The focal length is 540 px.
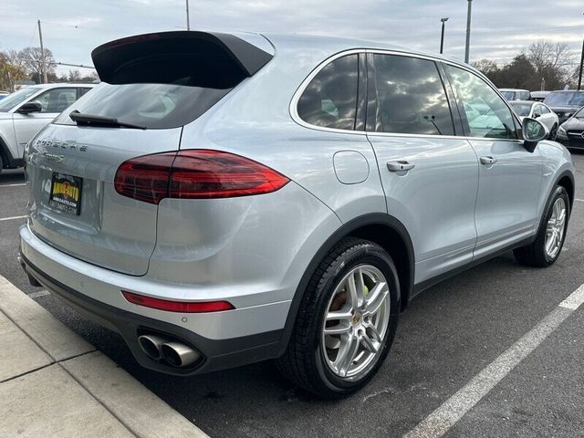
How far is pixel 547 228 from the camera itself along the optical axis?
4836mm

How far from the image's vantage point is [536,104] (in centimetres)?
1656

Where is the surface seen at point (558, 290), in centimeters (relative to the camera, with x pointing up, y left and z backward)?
(-58, -218, -437)

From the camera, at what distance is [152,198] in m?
2.12

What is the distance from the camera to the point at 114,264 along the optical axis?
2295mm

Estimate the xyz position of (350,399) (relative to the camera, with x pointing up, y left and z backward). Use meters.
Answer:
(-0.92, -0.30, -2.74)

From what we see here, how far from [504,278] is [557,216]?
84cm

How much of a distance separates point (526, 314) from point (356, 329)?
1.78 metres

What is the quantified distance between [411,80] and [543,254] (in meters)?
2.48

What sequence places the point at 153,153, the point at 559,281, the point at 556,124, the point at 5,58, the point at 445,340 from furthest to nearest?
the point at 5,58 > the point at 556,124 > the point at 559,281 > the point at 445,340 > the point at 153,153

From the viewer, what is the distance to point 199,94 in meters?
2.34

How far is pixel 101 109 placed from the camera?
2709 mm

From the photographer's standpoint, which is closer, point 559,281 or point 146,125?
point 146,125

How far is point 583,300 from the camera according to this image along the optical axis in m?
4.12

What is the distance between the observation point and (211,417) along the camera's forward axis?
8.46 feet

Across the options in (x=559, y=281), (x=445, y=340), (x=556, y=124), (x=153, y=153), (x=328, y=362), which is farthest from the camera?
(x=556, y=124)

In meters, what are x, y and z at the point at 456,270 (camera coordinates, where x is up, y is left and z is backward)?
(-0.34, -1.08, -3.52)

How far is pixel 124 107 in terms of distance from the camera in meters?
2.59

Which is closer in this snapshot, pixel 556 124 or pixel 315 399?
pixel 315 399

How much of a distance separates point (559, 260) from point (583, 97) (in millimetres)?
17761

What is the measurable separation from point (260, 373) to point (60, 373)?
3.43 feet

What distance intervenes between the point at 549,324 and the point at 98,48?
3.36m

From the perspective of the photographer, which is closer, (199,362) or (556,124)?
(199,362)
